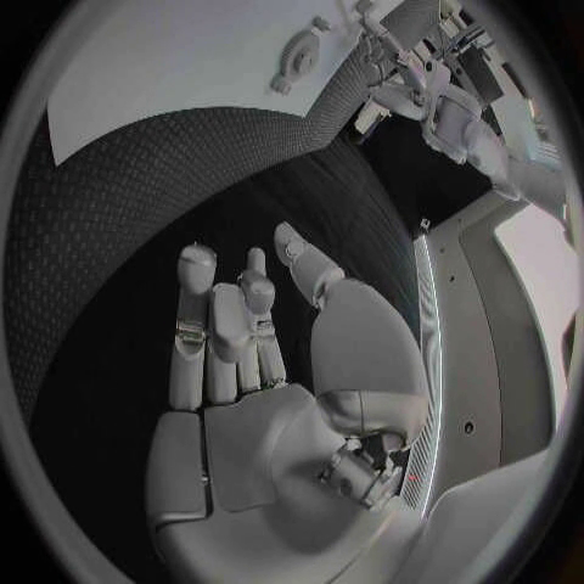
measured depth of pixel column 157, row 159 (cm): 11.2
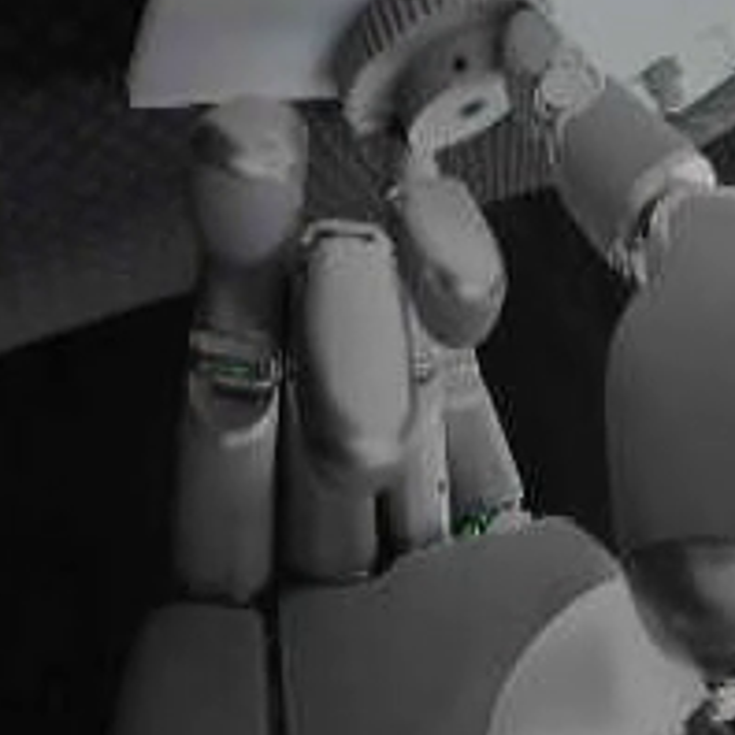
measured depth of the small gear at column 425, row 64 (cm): 11.4
